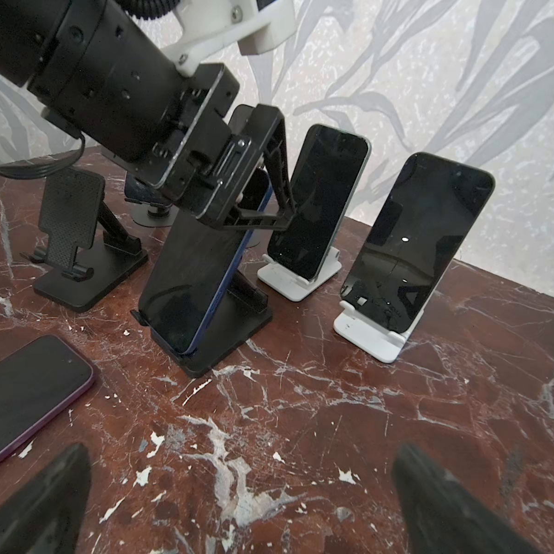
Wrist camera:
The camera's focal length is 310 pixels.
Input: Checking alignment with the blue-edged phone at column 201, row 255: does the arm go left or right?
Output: left
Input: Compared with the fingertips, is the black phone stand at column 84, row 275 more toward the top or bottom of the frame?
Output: top
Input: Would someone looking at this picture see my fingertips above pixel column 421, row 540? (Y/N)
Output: Y
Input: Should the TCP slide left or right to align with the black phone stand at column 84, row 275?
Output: left
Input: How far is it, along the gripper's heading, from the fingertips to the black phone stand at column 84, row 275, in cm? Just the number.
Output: 21.3
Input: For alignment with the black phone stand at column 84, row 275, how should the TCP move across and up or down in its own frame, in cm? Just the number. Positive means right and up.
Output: [-15.5, -4.6]
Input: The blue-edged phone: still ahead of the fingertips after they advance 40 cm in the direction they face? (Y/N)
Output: N
